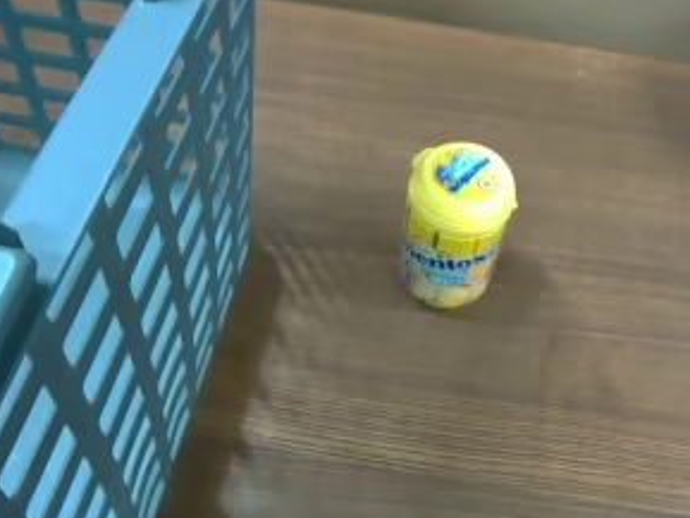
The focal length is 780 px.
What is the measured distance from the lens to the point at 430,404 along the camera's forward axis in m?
0.429

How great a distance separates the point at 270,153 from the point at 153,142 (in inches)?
12.29

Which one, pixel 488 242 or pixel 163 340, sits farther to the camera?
pixel 488 242

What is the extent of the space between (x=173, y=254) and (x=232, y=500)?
17.0 cm

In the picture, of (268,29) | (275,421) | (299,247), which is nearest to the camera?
(275,421)

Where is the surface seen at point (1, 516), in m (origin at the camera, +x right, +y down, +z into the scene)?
(-0.079, 0.060, 0.184)

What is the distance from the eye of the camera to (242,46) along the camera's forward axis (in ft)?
1.046

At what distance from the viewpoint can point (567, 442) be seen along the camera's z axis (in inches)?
16.28

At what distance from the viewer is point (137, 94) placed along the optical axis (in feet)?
0.574

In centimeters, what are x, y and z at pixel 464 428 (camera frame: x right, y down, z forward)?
(6.6, 9.4, 42.0)

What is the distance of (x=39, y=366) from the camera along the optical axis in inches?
7.44

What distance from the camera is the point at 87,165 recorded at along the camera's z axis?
0.162 meters

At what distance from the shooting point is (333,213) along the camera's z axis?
0.512 metres

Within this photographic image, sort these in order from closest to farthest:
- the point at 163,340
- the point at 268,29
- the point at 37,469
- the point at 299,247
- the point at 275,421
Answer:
the point at 37,469
the point at 163,340
the point at 275,421
the point at 299,247
the point at 268,29

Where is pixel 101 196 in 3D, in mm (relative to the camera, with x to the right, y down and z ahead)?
(-47, -12, 159)

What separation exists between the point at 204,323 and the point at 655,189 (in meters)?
0.337

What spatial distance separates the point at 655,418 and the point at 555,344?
7.1cm

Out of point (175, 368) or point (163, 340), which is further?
point (175, 368)

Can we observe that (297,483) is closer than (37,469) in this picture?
No

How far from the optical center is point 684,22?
23.75 inches

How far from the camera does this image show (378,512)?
392 millimetres

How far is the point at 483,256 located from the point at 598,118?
0.704 feet

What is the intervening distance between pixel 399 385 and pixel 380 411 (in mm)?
20
